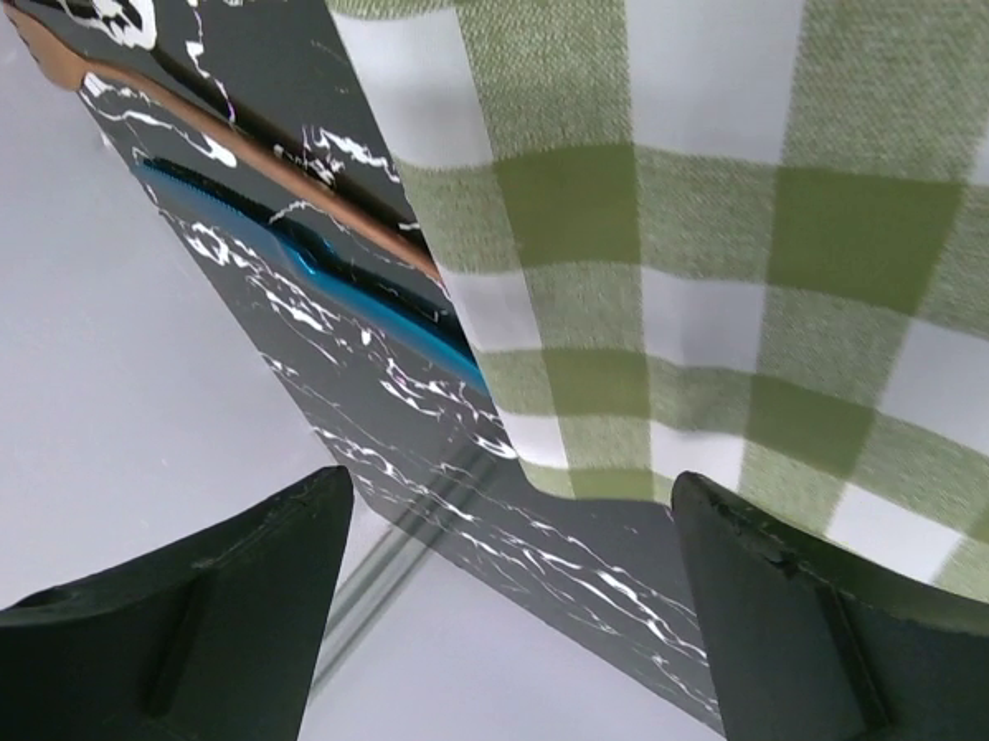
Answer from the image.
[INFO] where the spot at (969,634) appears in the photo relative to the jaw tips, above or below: below
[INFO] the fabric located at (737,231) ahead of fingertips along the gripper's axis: 1.4 cm
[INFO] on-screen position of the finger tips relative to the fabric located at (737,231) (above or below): below
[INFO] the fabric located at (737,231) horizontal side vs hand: right
